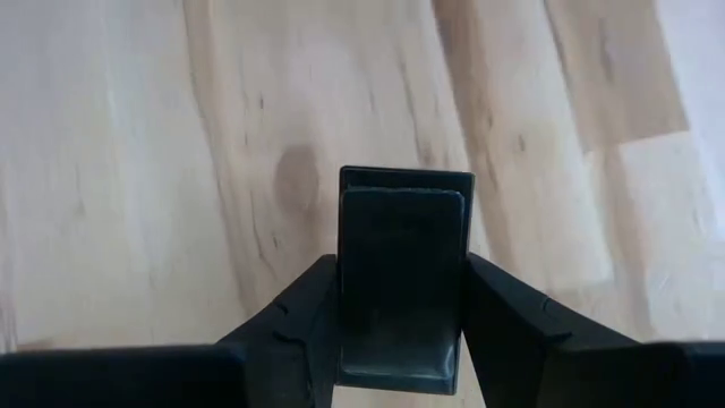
Let me know the depth of the spot at column 645, row 24. Use inches. 5.8 inches
Please tell me the depth of the spot at column 566, row 254 as seen from the camera. Use inches. 5.4 inches
Quick one: depth of the spot at column 95, row 294, in inches? 5.3 inches
Quick one: depth of the spot at column 301, row 62, in inches? 5.7 inches
the depth at the spot at column 654, row 167, in inches? 5.6 inches
From the camera, how far is the spot at column 117, row 130, in inches? 5.5 inches
How far is the spot at column 566, row 254 located from the spot at column 117, row 130, in inches? 7.0 inches
